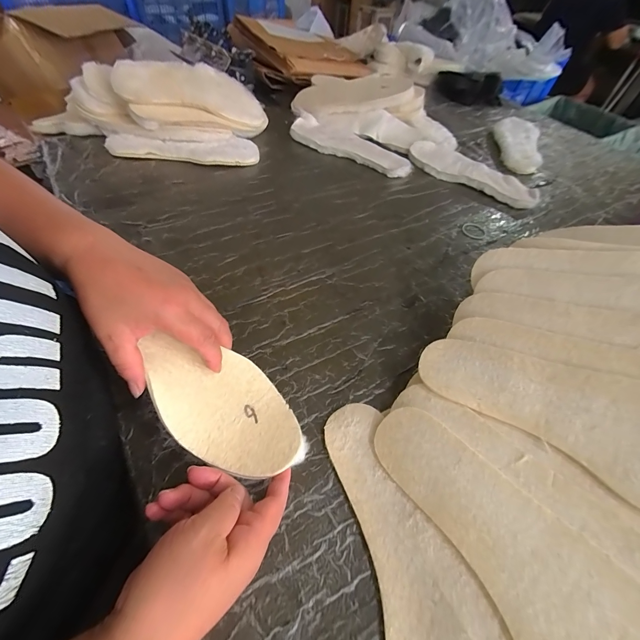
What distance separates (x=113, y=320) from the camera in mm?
247

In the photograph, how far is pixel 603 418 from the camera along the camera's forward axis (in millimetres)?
259

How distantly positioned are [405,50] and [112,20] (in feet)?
3.311

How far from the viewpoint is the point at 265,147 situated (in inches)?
26.62

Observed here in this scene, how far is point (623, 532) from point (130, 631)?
324mm

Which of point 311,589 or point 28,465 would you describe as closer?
point 28,465

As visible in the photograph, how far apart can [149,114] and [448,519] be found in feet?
2.421

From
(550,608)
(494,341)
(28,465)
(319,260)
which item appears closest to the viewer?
(28,465)

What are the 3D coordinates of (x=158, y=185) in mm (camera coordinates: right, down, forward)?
(-281, -235, 544)

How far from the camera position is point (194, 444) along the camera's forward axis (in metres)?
0.268

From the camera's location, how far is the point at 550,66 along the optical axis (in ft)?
3.082

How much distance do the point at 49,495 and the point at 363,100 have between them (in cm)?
86.6

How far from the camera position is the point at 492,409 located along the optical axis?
0.940ft

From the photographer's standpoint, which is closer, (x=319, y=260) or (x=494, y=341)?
(x=494, y=341)

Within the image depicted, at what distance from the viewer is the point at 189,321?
0.871ft

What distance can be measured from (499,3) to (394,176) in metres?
0.980

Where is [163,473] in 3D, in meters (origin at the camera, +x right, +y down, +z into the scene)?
(-0.138, 0.135, 0.275)

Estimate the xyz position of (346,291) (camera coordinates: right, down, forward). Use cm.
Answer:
(3.8, -4.0, 43.9)

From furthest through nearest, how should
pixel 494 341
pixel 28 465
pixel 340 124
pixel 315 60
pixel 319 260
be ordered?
pixel 315 60 > pixel 340 124 > pixel 319 260 > pixel 494 341 > pixel 28 465

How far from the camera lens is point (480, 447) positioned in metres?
0.272

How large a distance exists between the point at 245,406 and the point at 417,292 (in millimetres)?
288

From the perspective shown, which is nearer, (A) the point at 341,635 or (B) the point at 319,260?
(A) the point at 341,635

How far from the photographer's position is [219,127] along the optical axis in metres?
0.611
